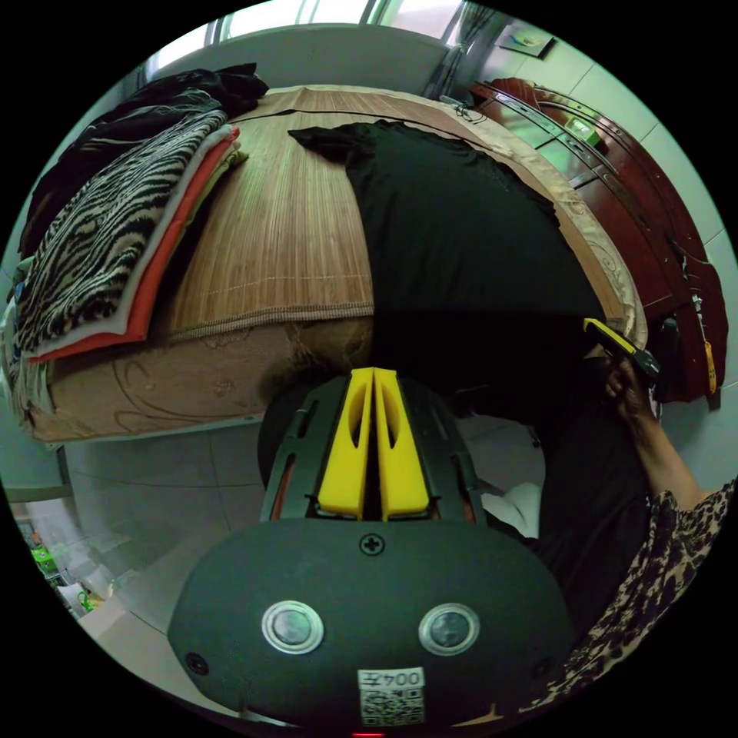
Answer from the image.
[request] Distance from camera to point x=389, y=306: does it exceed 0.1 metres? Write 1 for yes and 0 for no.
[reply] 1
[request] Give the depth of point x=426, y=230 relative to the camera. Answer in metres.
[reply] 0.260 metres
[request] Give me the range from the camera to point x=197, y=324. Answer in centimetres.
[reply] 17.6 centimetres
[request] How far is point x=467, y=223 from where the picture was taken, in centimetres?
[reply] 28.6 centimetres
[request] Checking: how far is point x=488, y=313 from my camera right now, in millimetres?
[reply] 249 millimetres
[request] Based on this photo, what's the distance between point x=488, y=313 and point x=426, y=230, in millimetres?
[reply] 145 millimetres
